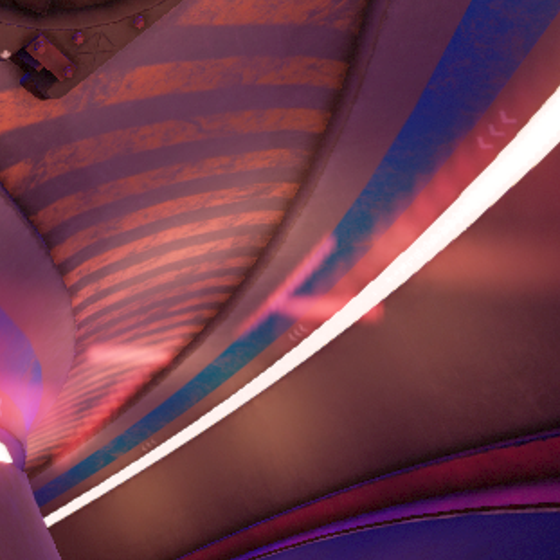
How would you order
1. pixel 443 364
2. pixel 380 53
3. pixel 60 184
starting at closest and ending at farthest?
1. pixel 60 184
2. pixel 380 53
3. pixel 443 364

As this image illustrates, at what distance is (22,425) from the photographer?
15.7 metres

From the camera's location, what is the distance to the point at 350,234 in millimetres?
21032

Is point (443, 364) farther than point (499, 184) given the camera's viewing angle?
Yes

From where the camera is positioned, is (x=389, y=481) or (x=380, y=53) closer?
(x=380, y=53)

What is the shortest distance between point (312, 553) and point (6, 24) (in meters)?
24.1

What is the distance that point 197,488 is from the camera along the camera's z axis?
35.9 metres

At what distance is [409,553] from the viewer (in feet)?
59.4

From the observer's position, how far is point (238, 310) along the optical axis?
1026 inches

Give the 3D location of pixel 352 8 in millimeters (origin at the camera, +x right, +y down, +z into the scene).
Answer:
(1322, -5280, 12198)

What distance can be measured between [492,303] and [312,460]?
1508cm

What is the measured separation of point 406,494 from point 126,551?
79.0 ft

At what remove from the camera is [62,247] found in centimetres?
1382

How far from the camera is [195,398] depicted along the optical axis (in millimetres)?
33851

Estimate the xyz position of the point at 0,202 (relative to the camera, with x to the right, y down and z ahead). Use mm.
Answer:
(-4961, -1344, 9853)

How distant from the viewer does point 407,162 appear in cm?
1716

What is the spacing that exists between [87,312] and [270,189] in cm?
728

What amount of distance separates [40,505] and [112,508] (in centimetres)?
614

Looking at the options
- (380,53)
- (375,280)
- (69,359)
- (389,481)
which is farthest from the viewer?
(389,481)

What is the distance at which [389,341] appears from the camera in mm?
23272

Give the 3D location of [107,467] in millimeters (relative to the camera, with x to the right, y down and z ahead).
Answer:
(-12395, 13429, 38830)

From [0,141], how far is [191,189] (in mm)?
6766

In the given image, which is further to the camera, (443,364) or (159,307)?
(159,307)
